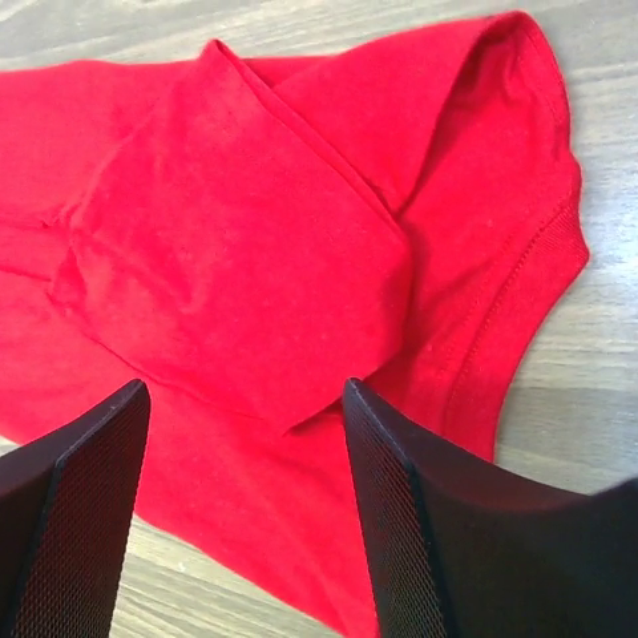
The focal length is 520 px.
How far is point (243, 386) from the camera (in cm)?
25.3
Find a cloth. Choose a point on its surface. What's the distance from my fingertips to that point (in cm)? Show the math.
Where the fingertips would meet: pixel (242, 390), depth ≈ 14.9 cm
Cloth: pixel (238, 233), depth ≈ 25.1 cm
Forward = object depth − fingertip depth = 25.1 − 14.9 = 10.2 cm
Right of the fingertips ≈ -0.6 cm
Down from the fingertips ≈ -6.2 cm
Straight-line distance = √(forward² + right² + down²) = √(10.2² + (-0.6)² + (-6.2)²) = 12.0 cm
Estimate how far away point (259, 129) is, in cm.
23.4
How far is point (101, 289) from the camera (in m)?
0.304
